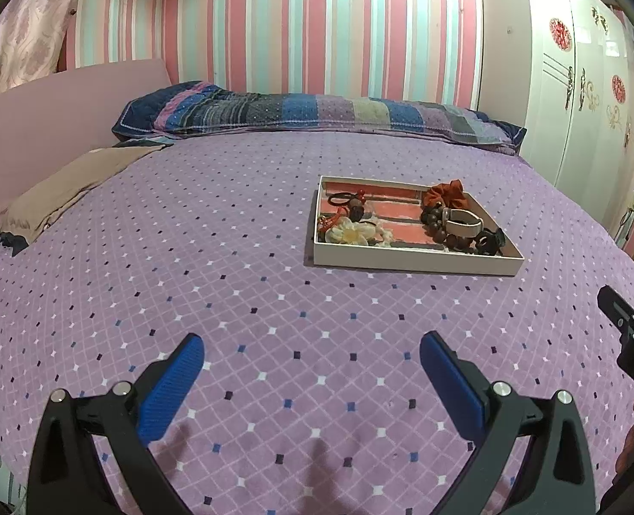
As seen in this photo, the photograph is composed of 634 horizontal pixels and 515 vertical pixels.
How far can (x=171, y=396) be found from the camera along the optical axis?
0.073 metres

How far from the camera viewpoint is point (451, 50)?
47.46 inches

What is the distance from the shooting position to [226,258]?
13.60 inches

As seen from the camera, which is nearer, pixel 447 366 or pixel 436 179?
pixel 447 366

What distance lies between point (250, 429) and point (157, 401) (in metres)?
0.144

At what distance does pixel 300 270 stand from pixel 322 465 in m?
0.228

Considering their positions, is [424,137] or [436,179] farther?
[424,137]

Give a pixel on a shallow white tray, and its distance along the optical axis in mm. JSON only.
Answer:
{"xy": [413, 263], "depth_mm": 327}

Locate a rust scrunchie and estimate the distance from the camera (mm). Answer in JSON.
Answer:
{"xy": [445, 192], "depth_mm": 469}

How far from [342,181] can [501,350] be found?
412 mm

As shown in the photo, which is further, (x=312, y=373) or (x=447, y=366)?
(x=312, y=373)

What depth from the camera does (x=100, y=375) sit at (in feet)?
0.595

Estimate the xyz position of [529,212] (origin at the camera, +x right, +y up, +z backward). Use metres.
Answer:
(0.560, 0.116, -0.520)

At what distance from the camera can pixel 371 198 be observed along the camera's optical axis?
0.511 metres

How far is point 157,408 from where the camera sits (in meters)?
0.062

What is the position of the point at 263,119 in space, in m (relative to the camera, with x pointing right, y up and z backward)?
(-0.234, 0.612, -1.044)

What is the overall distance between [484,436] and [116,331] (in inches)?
12.97

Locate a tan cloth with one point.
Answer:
(70, 189)

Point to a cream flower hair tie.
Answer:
(349, 232)

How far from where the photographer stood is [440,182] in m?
0.614

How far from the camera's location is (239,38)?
1.255 metres
